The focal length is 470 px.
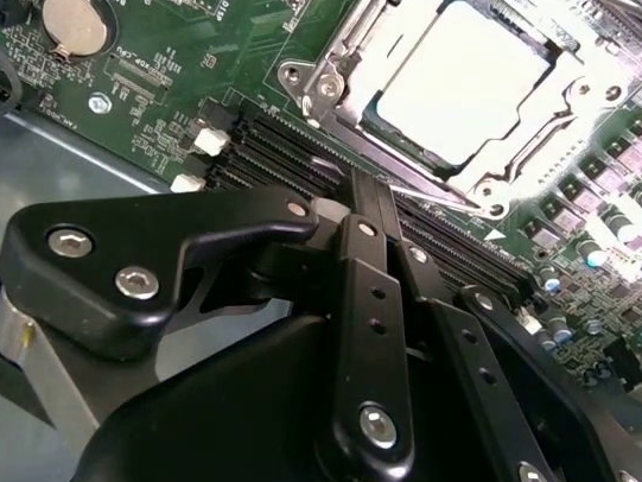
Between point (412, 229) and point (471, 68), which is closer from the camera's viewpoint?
point (471, 68)

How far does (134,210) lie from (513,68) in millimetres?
122

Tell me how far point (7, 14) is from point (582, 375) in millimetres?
283

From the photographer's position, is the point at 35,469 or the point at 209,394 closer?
the point at 209,394

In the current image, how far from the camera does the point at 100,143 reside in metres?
0.18

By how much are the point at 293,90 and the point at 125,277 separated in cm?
10.6

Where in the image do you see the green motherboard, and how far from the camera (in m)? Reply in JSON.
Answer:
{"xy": [176, 65], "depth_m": 0.158}

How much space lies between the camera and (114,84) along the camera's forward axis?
0.16 meters

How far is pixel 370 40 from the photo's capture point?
14.4 centimetres

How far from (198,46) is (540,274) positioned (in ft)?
0.53

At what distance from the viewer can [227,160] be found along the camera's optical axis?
0.559ft

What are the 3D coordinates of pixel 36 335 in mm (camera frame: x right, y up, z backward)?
(-43, -14, -71)

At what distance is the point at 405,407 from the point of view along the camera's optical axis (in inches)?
2.70

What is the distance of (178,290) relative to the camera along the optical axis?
7.6 cm

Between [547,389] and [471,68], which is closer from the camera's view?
[547,389]

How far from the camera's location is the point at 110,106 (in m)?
0.17

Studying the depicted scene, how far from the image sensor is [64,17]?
0.476ft

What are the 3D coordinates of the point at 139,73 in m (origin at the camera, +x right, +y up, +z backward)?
(-0.062, 0.058, -0.160)
